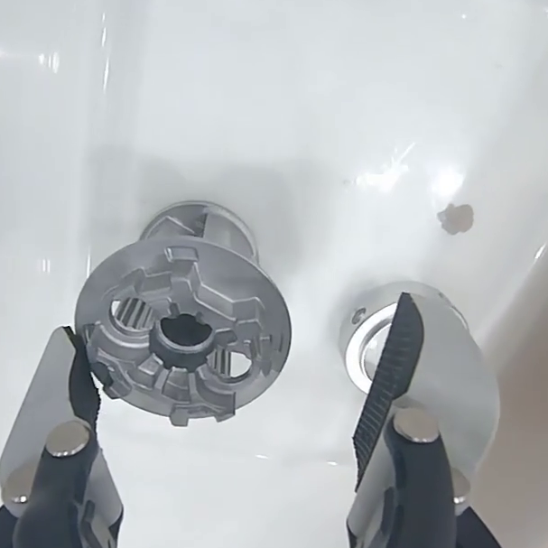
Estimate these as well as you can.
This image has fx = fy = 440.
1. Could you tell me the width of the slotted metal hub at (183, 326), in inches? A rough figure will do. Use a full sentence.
The slotted metal hub at (183, 326) has a width of 2 inches.
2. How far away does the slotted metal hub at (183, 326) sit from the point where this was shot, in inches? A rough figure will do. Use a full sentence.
The camera sees the slotted metal hub at (183, 326) at a depth of 5 inches.
